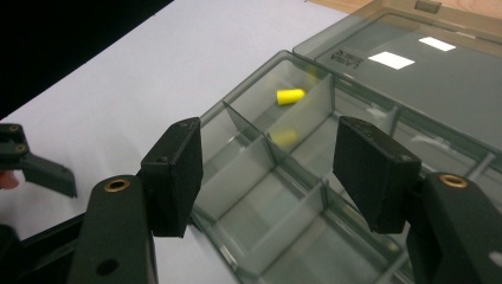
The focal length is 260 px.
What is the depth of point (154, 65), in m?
0.320
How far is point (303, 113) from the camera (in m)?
0.179
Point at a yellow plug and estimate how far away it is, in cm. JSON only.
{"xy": [290, 95], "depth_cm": 21.7}
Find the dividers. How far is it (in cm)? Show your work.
Position in the image: (261, 152)
Edge pixels: (201, 207), (268, 151)
Size in the image = sqrt((268 - 201)^2 + (207 - 151)^2) = 87 px
True size: about 5.8 cm
Depth = focal length * true size / size in the image = 260 * 5.8 / 87 = 17.3 cm
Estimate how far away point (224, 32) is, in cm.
31.5
